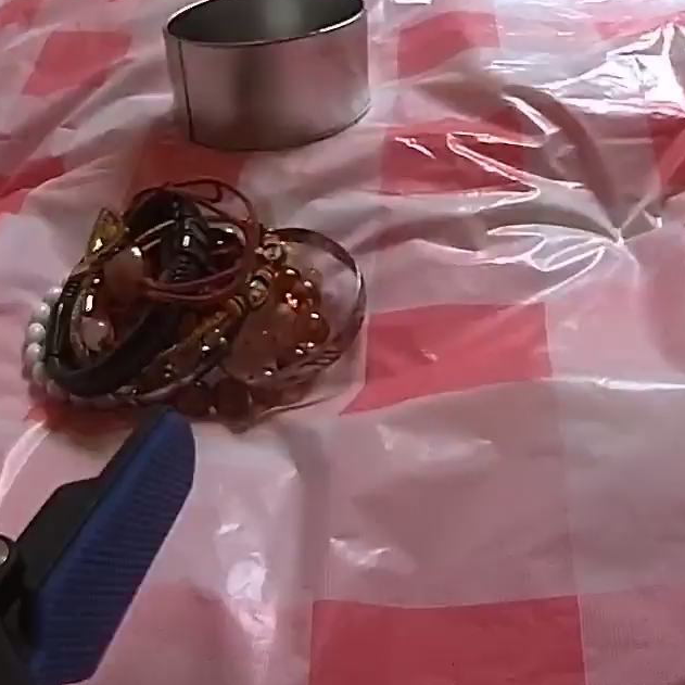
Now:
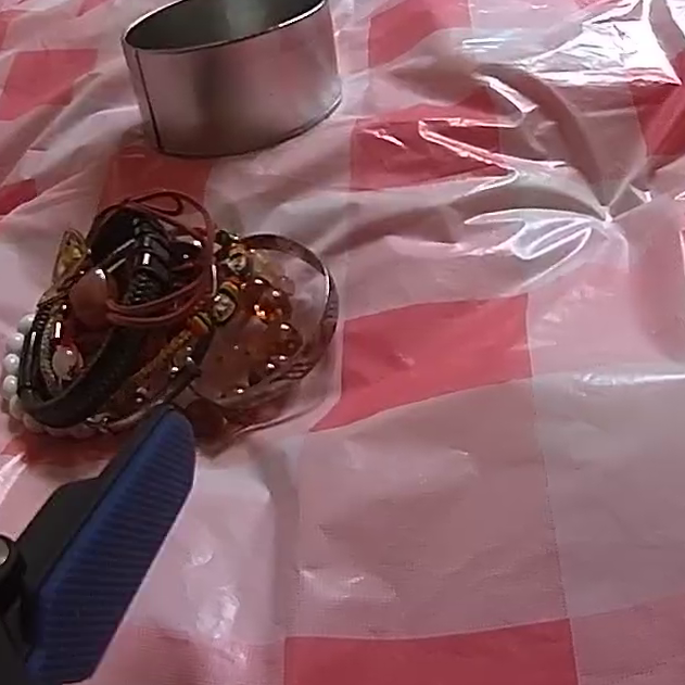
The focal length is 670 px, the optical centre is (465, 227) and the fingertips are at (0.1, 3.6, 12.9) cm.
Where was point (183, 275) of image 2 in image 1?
[220, 260]
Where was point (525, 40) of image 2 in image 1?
[551, 65]
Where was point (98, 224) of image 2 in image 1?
[136, 204]
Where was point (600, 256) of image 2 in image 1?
[613, 274]
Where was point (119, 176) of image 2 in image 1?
[151, 161]
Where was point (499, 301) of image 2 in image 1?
[519, 307]
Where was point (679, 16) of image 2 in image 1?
out of view
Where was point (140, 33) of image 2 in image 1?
[181, 24]
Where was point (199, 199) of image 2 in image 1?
[238, 188]
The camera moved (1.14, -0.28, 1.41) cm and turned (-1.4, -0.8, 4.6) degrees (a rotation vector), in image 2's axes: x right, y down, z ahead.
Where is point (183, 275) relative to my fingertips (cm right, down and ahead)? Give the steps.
Same point in image 1: (220, 260)
Lens distortion: too large to triangulate
Depth by eye ≈ 19.0 cm
Right of the camera ≈ -8.6 cm
Down from the camera ≈ 1.5 cm
Offset = (right, down, depth) − fingertips = (-8.6, 1.5, 19.0) − (0.1, 3.6, 12.9) = (-8.7, -2.1, 6.1) cm
Is that point where the fingertips would close? no
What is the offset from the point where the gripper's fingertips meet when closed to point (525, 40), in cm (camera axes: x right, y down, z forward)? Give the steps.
Same point in image 1: (551, 65)
Lens distortion: small
Corrected for the turn = (551, 65) rotated by (1.4, 0.8, -4.6) degrees = (547, 40)
Shift in x = 547 − 525 = 22 px
Pixels from centre = 547 − 465 = 82 px
Depth = (focal length × move right − pixels from centre × move ahead) ÷ shift = (670 × 1.14 − 82 × 1.41) ÷ 22 = (763.8 − 115.62) ÷ 22 = 648.18 ÷ 22 = 29.5 cm
Right of the camera ≈ 2.7 cm
Down from the camera ≈ -8.5 cm
Offset = (right, down, depth) − fingertips = (2.7, -8.5, 29.5) − (0.1, 3.6, 12.9) = (2.6, -12.1, 16.6) cm
Is that point where the fingertips would close? no
